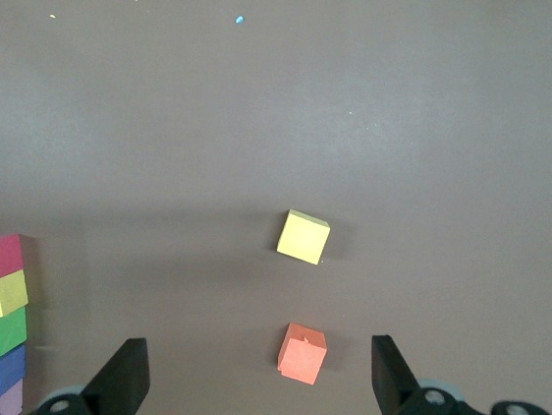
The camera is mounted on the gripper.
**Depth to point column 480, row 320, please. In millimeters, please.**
The camera is 615 millimeters from point column 480, row 320.

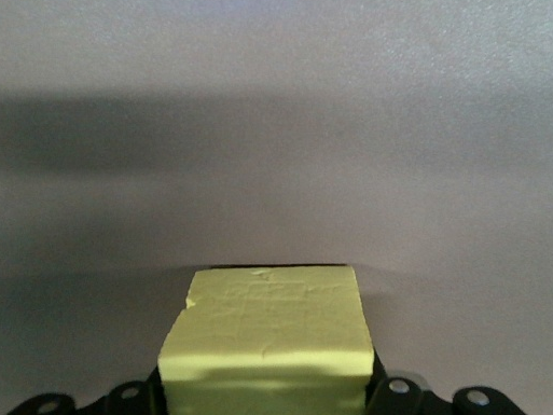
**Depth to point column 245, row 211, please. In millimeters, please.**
The camera is 165 millimeters from point column 245, row 211.

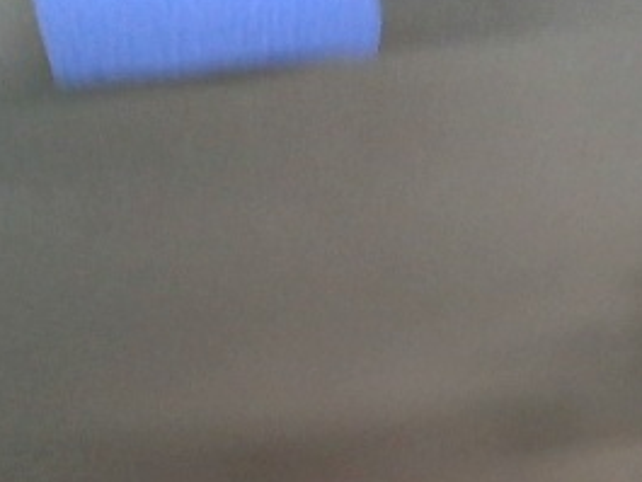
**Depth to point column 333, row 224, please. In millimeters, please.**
The camera is 241 millimeters from point column 333, row 224.

